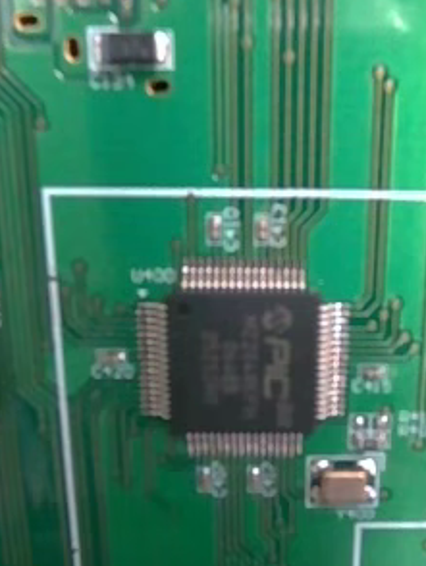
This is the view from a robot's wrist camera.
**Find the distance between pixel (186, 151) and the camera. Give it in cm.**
4.9 centimeters

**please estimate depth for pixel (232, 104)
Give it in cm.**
4.8 centimeters

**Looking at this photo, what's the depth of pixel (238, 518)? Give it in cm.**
5.3 centimeters

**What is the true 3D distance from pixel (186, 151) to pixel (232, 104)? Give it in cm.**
0.4 centimeters

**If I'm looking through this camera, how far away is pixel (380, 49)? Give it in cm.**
4.6 centimeters

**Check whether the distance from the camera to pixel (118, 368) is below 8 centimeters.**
Yes

